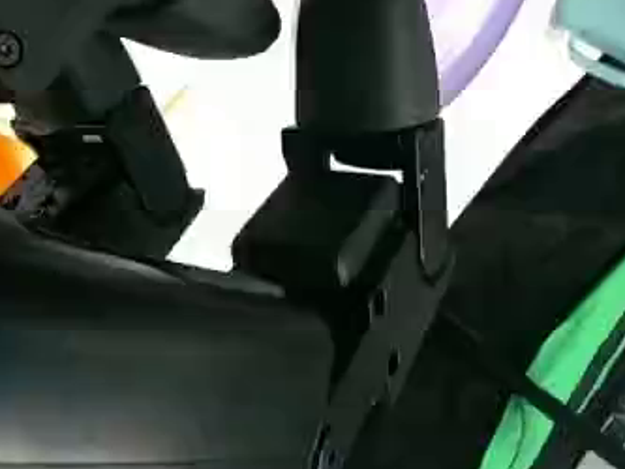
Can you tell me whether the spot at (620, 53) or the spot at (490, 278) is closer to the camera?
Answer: spot at (620, 53)
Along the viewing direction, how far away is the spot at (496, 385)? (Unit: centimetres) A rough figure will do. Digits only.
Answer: 86
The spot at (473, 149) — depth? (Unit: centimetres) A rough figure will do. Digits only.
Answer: 59
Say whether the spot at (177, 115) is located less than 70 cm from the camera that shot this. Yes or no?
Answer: Yes.
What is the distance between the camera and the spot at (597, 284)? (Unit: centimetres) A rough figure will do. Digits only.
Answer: 90
